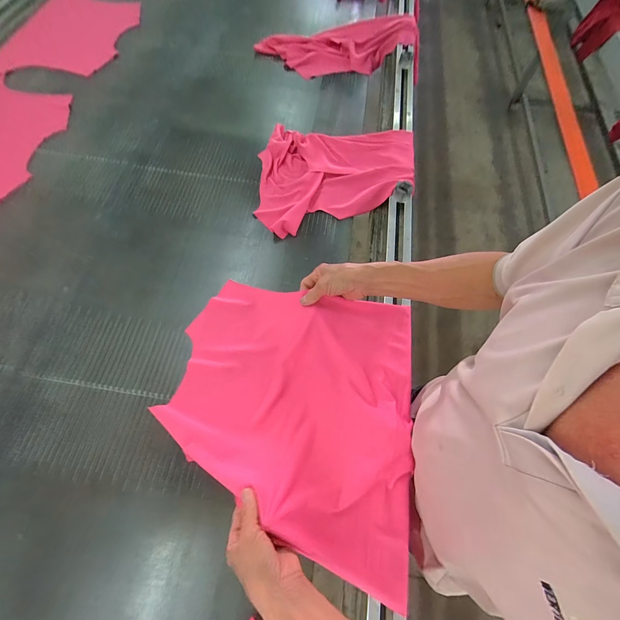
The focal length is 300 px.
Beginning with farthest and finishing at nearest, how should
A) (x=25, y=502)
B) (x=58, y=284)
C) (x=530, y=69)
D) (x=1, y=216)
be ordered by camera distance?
1. (x=530, y=69)
2. (x=1, y=216)
3. (x=58, y=284)
4. (x=25, y=502)

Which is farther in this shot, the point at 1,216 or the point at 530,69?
the point at 530,69

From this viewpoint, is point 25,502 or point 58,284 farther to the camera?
point 58,284

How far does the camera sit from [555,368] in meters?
0.19

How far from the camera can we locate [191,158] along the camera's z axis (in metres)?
0.73

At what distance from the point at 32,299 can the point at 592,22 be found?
1855mm

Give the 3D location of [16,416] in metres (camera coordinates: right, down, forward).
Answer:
(-0.483, 0.176, 0.499)

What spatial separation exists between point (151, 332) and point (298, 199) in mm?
418

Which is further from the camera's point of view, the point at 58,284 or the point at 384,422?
the point at 58,284

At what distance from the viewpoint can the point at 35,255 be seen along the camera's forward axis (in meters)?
0.61

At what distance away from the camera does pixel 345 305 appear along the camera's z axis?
539mm

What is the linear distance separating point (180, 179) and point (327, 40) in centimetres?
60.2

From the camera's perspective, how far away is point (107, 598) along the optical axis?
0.40 m

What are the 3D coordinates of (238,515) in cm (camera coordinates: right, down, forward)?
(-9.5, 27.5, 40.5)

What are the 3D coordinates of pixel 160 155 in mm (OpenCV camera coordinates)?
(-363, -377, 736)

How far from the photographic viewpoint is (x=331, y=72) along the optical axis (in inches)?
34.55

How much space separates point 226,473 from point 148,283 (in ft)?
1.25

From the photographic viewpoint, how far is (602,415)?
17.2 centimetres

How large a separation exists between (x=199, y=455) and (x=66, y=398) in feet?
0.84

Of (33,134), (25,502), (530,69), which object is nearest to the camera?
(25,502)

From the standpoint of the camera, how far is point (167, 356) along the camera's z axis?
54.3 cm

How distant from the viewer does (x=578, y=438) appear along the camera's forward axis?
0.18m

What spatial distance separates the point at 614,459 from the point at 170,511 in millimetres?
515
